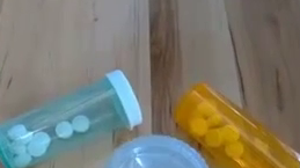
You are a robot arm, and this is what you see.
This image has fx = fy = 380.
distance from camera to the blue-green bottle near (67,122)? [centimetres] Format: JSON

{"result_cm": 16}

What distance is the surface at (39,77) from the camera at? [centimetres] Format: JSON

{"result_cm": 19}

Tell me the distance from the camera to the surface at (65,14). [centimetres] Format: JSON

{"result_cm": 22}

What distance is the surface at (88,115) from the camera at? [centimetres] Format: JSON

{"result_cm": 17}

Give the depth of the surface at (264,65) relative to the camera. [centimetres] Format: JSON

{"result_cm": 20}

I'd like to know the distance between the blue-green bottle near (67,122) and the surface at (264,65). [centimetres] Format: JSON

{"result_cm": 10}

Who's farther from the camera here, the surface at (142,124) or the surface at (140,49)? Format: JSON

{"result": "surface at (140,49)"}

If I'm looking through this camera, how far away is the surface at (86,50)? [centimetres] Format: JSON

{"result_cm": 20}

